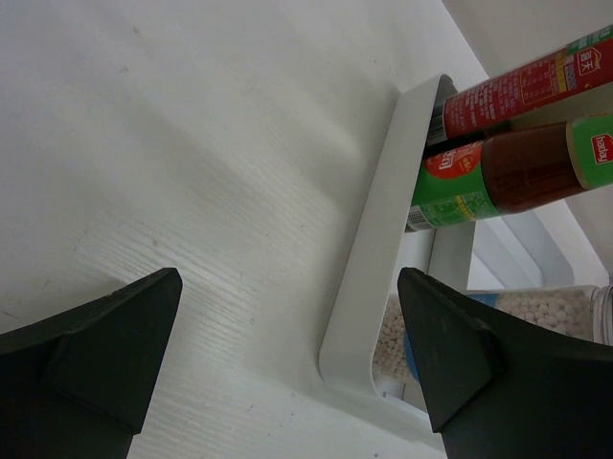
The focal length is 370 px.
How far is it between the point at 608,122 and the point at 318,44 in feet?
0.627

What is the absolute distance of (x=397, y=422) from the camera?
269mm

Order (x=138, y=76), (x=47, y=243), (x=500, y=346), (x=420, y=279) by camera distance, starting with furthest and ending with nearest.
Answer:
(x=138, y=76), (x=47, y=243), (x=420, y=279), (x=500, y=346)

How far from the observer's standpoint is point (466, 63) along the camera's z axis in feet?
1.512

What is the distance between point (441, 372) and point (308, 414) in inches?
5.43

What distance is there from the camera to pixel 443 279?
30.5cm

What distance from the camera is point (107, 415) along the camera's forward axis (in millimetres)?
95

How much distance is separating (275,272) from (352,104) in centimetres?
15.7

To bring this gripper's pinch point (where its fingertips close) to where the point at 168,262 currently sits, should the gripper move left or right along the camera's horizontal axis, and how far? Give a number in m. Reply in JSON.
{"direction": "left", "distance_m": 0.059}

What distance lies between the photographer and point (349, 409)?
242 millimetres

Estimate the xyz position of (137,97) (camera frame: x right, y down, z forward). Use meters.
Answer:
(-0.080, -0.069, 0.184)

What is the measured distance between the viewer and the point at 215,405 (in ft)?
0.605

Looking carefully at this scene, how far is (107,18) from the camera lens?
0.593ft

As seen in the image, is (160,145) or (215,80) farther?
(215,80)

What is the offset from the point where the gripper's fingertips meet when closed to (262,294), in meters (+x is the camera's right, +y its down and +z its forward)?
(-0.016, 0.017, 0.064)

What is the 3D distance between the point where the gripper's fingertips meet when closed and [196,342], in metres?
0.068

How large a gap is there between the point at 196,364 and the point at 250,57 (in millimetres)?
185

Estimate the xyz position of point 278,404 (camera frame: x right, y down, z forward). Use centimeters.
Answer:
(-1.2, 9.5, 20.8)

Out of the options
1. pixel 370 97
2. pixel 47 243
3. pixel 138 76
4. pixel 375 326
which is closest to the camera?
pixel 47 243

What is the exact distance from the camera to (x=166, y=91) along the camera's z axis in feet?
0.638

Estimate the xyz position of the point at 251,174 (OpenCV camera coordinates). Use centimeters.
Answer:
(-2.8, -3.6, 22.1)

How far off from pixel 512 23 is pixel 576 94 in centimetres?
32.0

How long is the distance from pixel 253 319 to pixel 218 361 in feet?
0.095

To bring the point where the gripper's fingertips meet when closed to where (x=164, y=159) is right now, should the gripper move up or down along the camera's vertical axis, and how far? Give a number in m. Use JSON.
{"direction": "up", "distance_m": 0.055}

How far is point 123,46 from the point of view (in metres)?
0.184

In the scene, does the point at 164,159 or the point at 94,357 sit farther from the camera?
the point at 164,159

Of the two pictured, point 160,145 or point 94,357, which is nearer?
point 94,357
